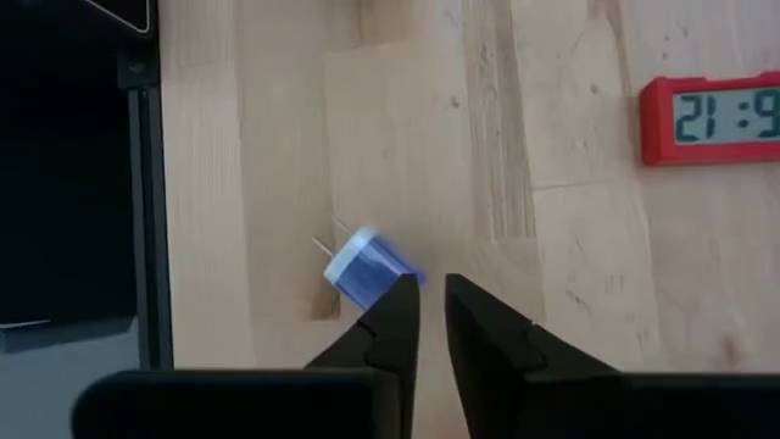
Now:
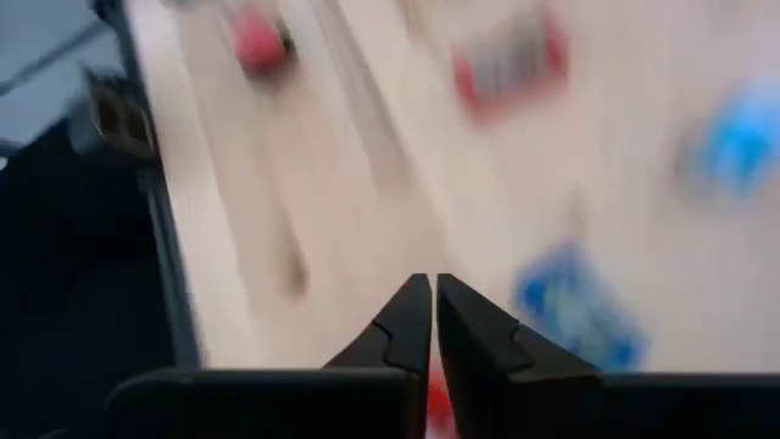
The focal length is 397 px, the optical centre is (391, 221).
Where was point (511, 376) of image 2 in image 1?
on the gripper
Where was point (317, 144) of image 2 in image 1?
[398, 100]
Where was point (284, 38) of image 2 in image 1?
out of view
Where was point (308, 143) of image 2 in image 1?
[385, 93]
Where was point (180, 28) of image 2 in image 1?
out of view
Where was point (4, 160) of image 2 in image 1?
out of view
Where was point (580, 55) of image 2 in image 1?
out of view
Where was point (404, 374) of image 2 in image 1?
on the gripper
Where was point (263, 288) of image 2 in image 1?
[274, 285]
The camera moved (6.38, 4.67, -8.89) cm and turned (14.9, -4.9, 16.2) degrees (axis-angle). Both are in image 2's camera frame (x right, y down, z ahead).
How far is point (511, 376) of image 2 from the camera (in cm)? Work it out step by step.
Match in image 1: it moves with the camera, so can't triangulate
Depth by eye ≈ 5.6 cm
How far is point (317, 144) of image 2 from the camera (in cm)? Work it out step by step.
Match in image 1: (398, 100)
Lens distortion: small
Corrected for the turn = (398, 100) rotated by (-14.9, 4.9, -16.2) degrees = (412, 203)
Parallax in x = 412 − 317 = 95 px
Pixels from centre = 412 − 391 = 21 px
Depth = (focal length × move right − pixels from centre × move ahead) ÷ parallax = (397 × 6.38 − 21 × (-8.89)) ÷ 95 = (2532.86 − (-186.69)) ÷ 95 = 2719.55 ÷ 95 = 28.6 cm
